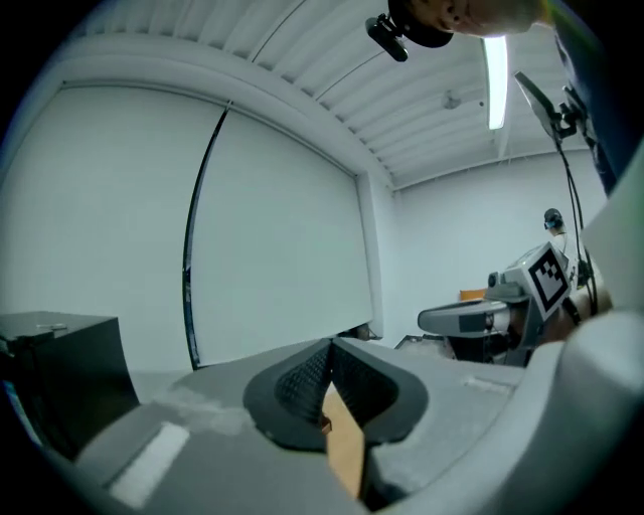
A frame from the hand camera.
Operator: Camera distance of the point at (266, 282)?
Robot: 1.01 m
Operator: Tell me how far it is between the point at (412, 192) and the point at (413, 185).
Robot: 0.14 m
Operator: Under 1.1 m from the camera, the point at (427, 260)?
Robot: nope
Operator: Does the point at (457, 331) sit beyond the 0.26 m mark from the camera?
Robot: nope
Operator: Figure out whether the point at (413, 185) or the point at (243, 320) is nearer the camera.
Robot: the point at (243, 320)
